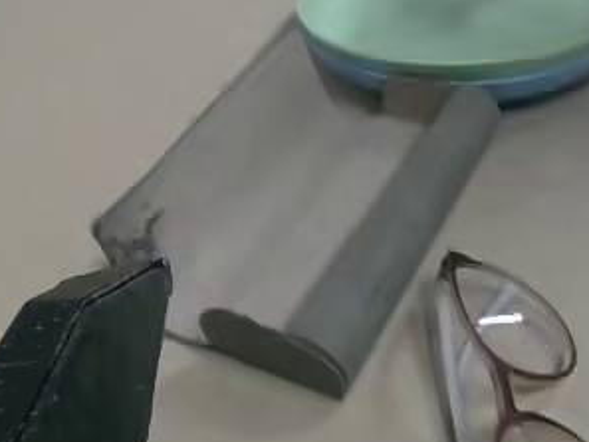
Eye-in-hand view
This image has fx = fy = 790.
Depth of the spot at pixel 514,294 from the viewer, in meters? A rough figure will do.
0.27m
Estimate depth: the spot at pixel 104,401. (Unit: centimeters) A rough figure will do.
8cm
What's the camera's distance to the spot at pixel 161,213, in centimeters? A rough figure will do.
32cm
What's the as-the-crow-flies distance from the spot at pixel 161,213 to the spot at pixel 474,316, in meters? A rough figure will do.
0.13m
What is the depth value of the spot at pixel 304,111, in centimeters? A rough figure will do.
36cm
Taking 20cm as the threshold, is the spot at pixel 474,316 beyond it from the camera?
yes
